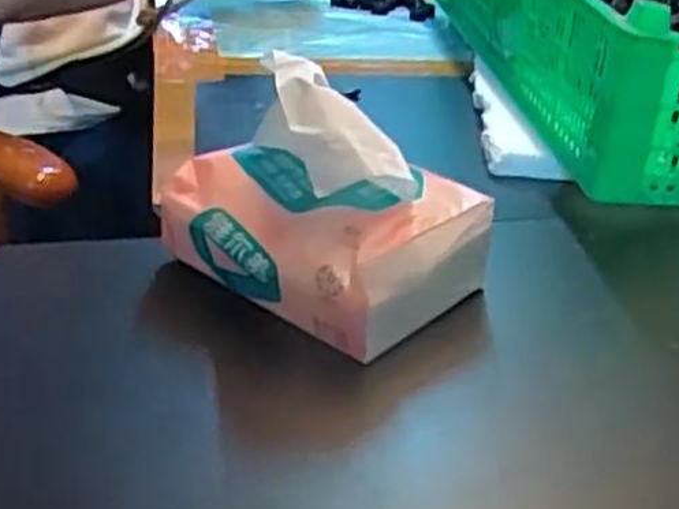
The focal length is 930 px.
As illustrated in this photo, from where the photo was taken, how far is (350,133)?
408 mm

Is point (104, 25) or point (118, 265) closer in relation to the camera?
point (118, 265)

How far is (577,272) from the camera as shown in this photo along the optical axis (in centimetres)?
48.9

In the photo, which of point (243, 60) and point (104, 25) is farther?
point (104, 25)

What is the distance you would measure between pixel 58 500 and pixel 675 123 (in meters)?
0.377

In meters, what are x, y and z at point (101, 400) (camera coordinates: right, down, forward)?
(-0.094, 0.059, 0.383)

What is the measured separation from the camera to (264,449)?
36.5cm

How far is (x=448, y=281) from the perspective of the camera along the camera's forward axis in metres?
0.436

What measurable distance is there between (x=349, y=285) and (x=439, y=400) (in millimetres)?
62

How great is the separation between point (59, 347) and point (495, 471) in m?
0.194

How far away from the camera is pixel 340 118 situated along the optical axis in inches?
16.11

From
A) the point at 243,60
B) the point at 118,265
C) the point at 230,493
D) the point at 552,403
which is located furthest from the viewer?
the point at 243,60

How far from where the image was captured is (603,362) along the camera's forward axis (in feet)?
1.378

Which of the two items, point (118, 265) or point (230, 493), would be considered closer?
point (230, 493)

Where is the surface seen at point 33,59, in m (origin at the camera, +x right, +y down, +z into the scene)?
(-0.284, -0.182, 0.911)

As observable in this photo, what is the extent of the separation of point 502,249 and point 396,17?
47.2 cm

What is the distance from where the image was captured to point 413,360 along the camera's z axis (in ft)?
1.376

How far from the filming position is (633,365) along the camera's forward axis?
0.419m

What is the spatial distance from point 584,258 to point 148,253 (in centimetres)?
23.2

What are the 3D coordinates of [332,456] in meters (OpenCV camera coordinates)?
(-0.002, 0.078, 0.362)

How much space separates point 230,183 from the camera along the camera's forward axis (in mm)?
454

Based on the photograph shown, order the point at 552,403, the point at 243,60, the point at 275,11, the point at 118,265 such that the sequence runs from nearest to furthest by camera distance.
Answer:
the point at 552,403 → the point at 118,265 → the point at 243,60 → the point at 275,11

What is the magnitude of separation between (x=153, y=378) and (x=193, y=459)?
2.04 inches
